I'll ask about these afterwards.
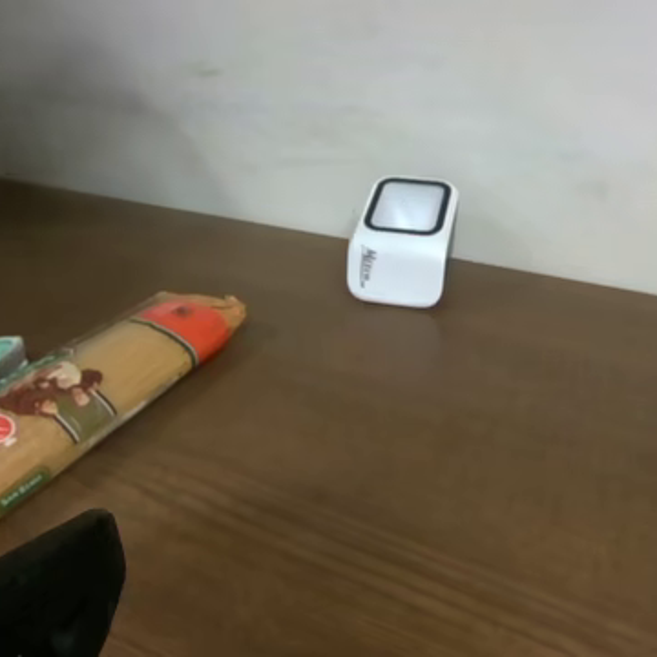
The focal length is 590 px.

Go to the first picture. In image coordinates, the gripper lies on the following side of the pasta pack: right.
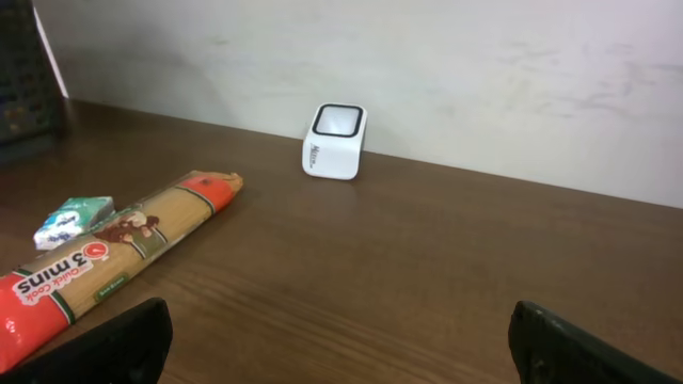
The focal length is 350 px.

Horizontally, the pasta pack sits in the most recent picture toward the left.
